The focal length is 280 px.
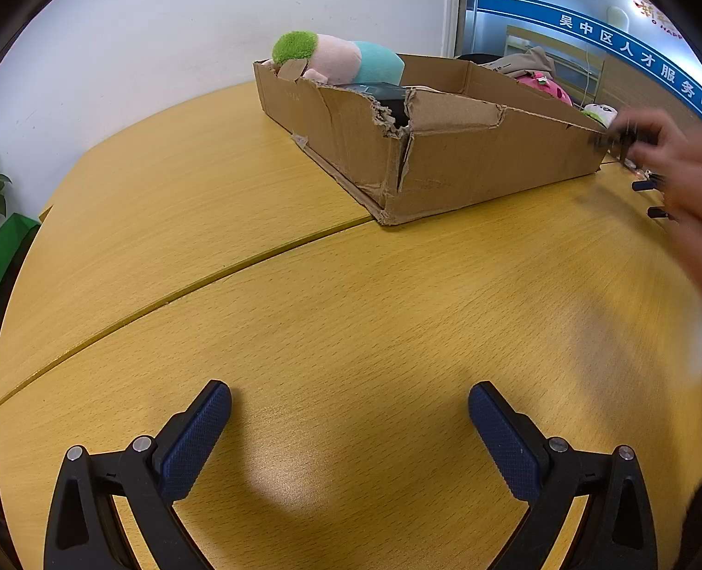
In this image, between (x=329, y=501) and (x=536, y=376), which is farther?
(x=536, y=376)

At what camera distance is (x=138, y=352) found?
0.386ft

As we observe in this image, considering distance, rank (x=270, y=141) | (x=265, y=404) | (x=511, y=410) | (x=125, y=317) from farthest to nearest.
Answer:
(x=270, y=141)
(x=125, y=317)
(x=265, y=404)
(x=511, y=410)

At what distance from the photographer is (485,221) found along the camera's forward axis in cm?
18.3

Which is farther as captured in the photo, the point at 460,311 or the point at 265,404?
the point at 460,311

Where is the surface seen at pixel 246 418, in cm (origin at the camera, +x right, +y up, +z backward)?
(-4.3, -5.4, -10.1)

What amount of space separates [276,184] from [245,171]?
0.047 metres

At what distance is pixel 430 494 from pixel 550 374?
83mm

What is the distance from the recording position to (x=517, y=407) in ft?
0.335

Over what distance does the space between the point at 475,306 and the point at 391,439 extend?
0.079m

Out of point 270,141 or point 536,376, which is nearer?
point 536,376

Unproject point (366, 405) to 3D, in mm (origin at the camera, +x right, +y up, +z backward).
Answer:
(6, -48, -106)

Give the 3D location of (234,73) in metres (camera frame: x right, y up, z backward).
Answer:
(-0.335, 0.624, -0.607)

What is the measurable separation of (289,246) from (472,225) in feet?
0.402

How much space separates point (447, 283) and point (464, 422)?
0.241 feet

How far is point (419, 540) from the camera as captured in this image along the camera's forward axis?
0.229ft

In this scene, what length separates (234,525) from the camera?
0.236 feet

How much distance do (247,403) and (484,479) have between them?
0.338 ft

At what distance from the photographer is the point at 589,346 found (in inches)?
4.68

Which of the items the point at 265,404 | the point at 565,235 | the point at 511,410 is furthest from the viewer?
the point at 565,235

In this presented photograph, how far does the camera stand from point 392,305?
13.8 centimetres

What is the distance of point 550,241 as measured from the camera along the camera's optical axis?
0.175 meters

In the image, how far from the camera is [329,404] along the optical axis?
0.107 metres
